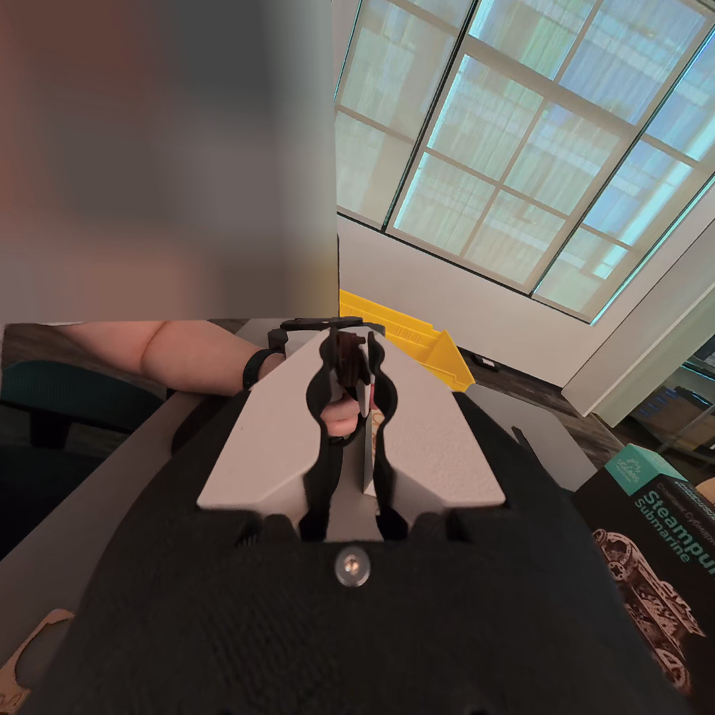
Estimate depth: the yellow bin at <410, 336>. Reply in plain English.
Maybe 666 mm.
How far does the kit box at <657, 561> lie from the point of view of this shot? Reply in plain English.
Maybe 277 mm.
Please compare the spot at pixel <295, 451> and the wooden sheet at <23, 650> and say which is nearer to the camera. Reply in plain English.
The spot at pixel <295, 451> is the nearer one.
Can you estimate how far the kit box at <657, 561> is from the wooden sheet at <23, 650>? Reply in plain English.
roughly 485 mm
